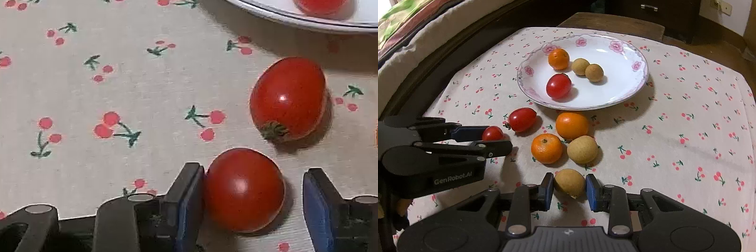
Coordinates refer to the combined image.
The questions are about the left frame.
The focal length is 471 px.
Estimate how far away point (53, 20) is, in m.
0.215
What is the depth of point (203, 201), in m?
0.149
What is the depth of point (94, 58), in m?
0.204
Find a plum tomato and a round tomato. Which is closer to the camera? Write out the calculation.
Plum tomato: pixel (288, 100), depth: about 17.4 cm
Round tomato: pixel (243, 190), depth: about 14.5 cm
Compare the depths: 14.5 < 17.4
Answer: round tomato
